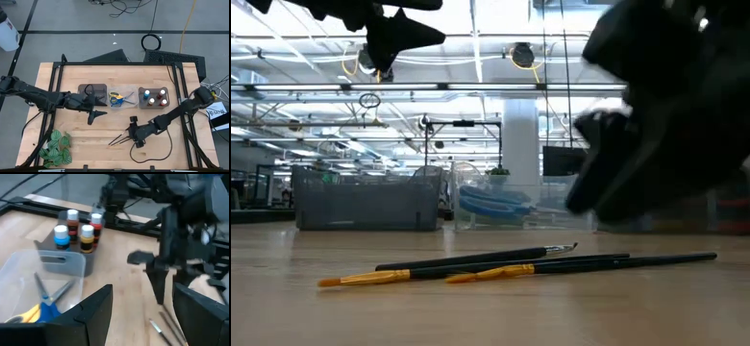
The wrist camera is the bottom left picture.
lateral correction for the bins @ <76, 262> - left
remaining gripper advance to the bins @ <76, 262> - 23 cm
